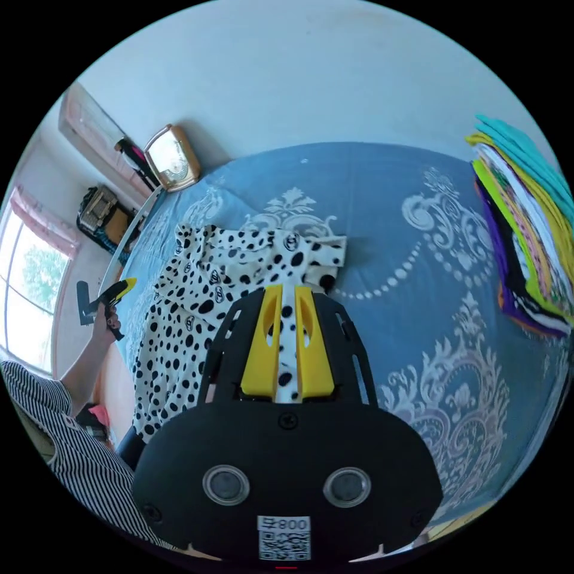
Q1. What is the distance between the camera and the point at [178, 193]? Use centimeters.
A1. It's roughly 89.7 centimeters from the lens.

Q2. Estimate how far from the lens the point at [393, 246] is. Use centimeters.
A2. That's 31.9 centimeters.

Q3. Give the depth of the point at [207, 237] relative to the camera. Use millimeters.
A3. About 521 millimeters.

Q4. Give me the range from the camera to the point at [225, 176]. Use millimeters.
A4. The point at [225, 176] sits about 705 millimeters away.

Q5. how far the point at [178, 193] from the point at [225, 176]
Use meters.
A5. Close to 0.492 meters.

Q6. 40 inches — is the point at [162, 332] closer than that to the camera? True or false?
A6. true

